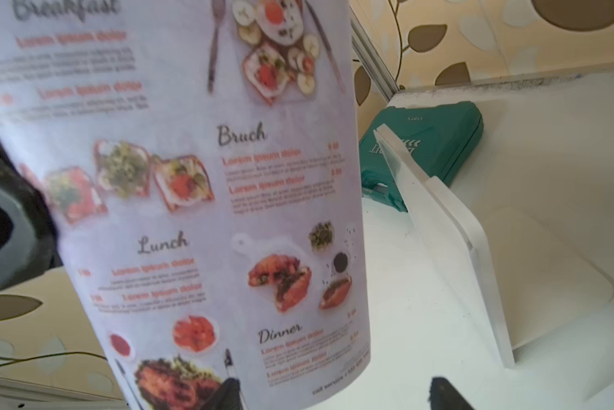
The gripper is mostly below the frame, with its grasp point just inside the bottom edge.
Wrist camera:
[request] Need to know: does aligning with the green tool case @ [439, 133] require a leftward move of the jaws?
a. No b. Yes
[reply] a
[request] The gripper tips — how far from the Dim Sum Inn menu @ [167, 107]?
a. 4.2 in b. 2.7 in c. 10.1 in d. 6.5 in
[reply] a
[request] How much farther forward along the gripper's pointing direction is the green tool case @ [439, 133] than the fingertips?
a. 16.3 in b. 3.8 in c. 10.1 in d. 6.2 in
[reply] a
